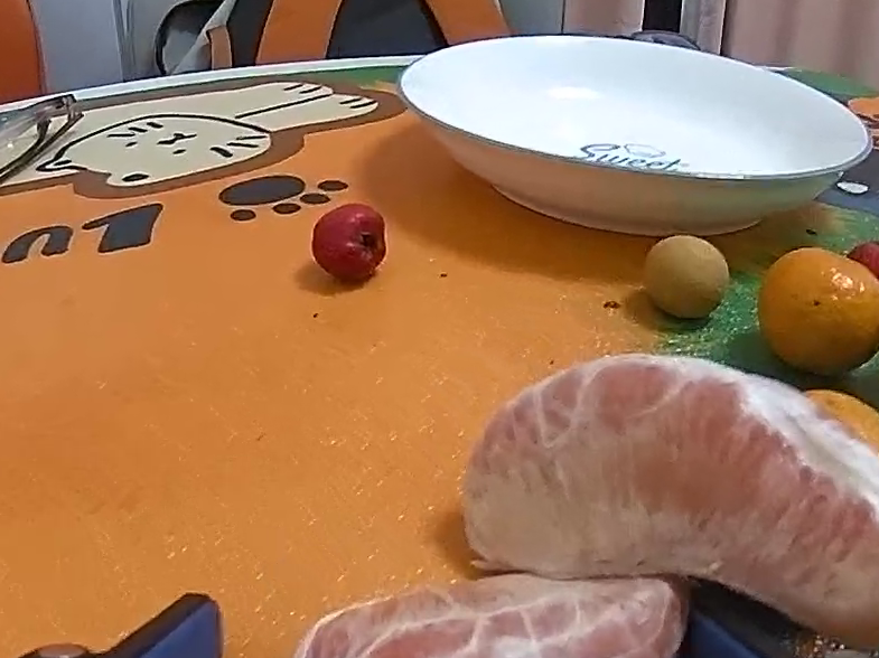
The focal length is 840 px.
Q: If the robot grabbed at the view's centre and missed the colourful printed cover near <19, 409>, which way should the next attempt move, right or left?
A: Left
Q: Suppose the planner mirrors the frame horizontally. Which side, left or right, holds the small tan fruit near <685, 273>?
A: Left
